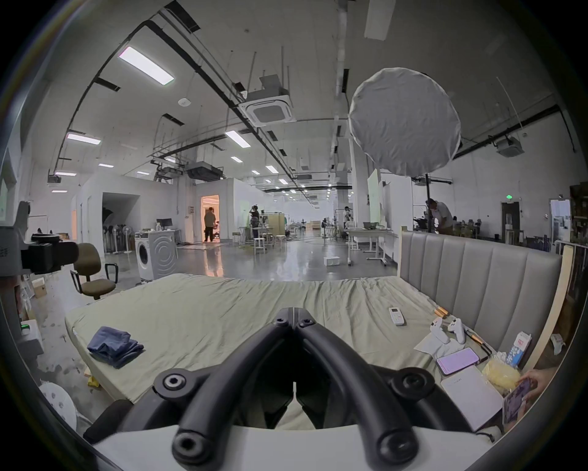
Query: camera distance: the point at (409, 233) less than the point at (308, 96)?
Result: yes
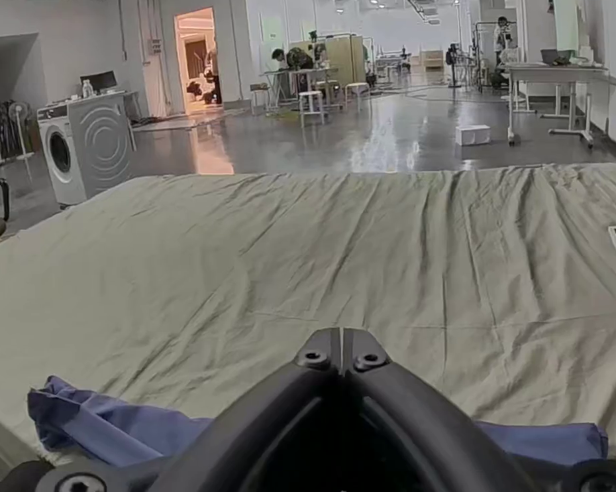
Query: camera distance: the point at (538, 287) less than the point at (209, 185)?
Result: yes
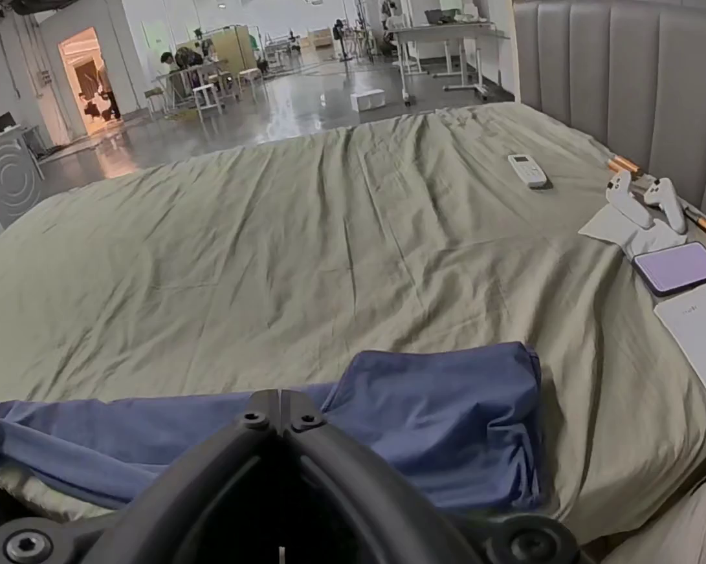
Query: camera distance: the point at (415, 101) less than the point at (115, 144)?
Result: yes
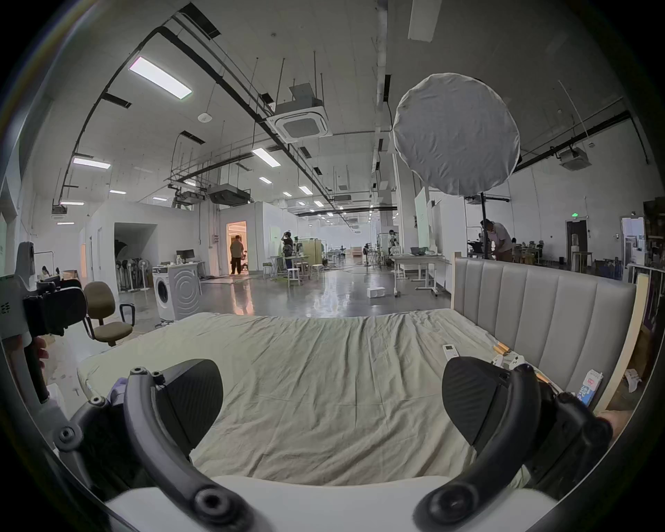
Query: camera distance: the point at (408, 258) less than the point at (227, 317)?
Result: no
